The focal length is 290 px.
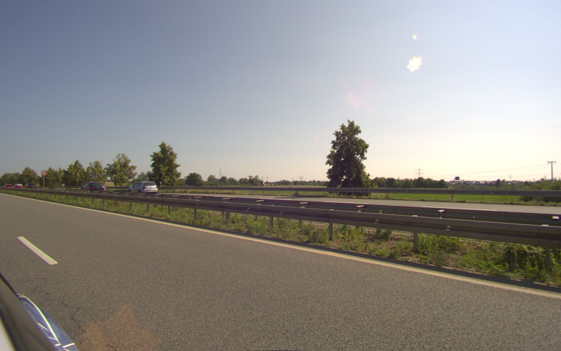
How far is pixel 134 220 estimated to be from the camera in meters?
11.0

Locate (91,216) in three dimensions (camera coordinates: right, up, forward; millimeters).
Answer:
(-7751, -1732, 12261)

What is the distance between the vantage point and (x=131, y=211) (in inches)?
565

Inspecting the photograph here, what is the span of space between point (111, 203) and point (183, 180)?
98.1ft

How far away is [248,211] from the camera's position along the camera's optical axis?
8595 mm

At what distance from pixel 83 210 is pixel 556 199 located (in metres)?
26.3

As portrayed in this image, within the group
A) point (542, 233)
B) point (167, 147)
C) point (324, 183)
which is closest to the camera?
point (542, 233)

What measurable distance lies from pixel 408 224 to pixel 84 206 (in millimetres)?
18862

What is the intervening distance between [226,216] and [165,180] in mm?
35680

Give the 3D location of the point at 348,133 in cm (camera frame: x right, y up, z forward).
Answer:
(650, 356, 2612)

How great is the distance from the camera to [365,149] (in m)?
26.4

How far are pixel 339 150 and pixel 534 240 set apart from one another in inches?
871

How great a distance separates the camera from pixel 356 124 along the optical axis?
26616mm

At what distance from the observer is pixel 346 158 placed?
85.8 feet

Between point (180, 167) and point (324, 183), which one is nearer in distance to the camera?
point (324, 183)

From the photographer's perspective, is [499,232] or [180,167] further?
[180,167]

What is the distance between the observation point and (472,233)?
16.1 ft

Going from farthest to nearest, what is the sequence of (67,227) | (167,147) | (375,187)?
(167,147) > (375,187) > (67,227)

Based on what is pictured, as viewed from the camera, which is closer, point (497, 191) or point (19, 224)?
point (19, 224)

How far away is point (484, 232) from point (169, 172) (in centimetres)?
4458

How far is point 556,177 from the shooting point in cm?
1838

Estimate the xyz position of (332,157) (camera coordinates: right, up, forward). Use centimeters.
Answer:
(538, 157, 2796)

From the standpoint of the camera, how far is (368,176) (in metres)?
26.3
